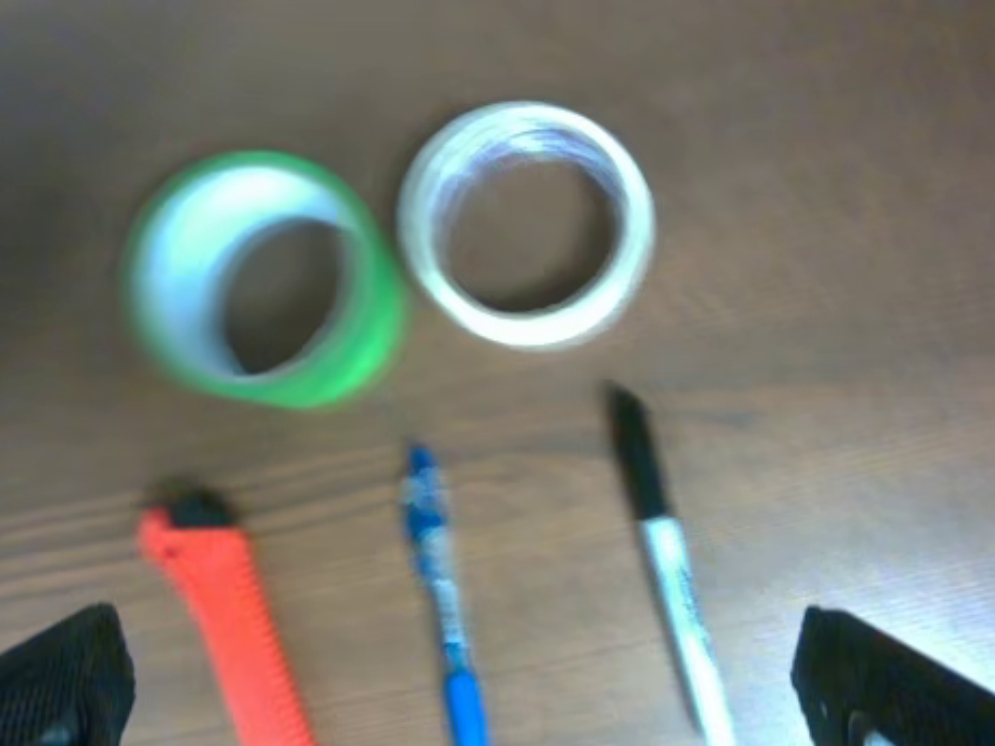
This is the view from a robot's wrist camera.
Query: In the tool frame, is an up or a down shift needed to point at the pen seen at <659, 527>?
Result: Down.
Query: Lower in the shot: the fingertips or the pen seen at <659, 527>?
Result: The fingertips.
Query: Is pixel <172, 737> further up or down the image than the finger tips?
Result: Down.
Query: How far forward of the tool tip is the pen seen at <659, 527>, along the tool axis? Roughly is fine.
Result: Around 6 in.
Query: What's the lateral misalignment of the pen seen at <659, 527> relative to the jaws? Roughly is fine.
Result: Right 3 in.
